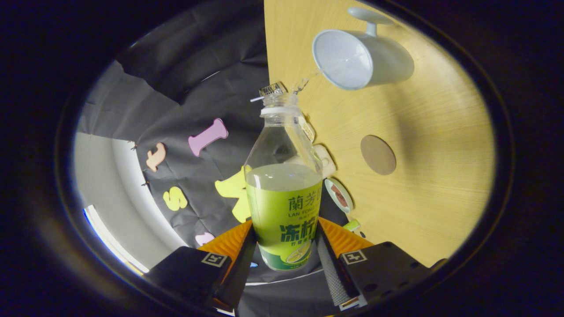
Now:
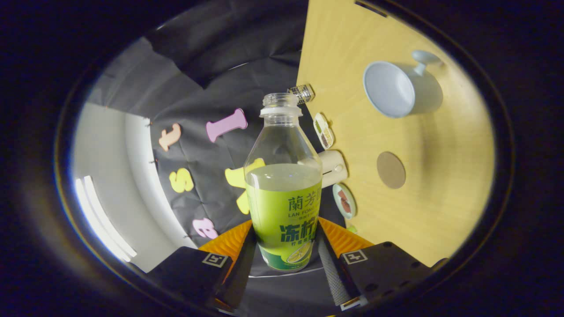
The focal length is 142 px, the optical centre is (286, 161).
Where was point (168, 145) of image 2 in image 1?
[155, 165]
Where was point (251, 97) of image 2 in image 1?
[228, 104]
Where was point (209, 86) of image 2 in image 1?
[185, 100]
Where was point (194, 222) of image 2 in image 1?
[197, 237]
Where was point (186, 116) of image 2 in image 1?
[167, 134]
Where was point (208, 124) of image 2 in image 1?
[189, 138]
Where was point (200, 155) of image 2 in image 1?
[188, 171]
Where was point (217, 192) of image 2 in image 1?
[211, 205]
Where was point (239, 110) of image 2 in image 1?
[217, 120]
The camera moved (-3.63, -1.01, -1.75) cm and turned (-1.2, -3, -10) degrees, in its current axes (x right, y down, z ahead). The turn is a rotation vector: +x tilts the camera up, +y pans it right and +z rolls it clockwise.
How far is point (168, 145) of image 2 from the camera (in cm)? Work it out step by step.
Match in image 1: (155, 165)
Lens distortion: too large to triangulate
Estimated depth ≈ 84.7 cm
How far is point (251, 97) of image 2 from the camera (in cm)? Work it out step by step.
Match in image 1: (228, 104)
Lens distortion: too large to triangulate
Estimated depth ≈ 78.7 cm
